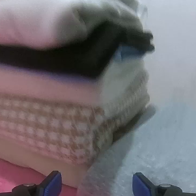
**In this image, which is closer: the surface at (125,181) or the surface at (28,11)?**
That would be the surface at (28,11).

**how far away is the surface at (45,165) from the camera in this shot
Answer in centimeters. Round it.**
That's 21 centimetres.

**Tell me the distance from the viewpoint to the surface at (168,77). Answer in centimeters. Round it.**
Somewhere near 115 centimetres.

